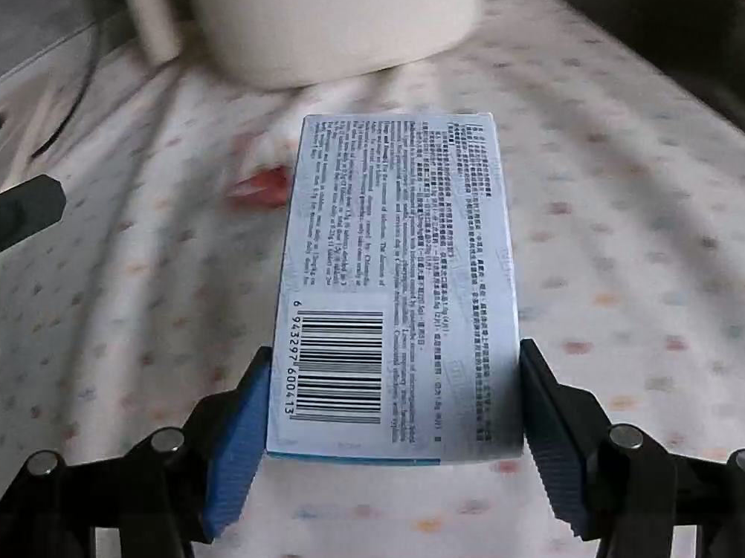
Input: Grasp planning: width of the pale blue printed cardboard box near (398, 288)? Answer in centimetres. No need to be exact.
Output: 6 centimetres.
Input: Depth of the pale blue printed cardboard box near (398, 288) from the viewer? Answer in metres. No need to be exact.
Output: 0.12 metres.
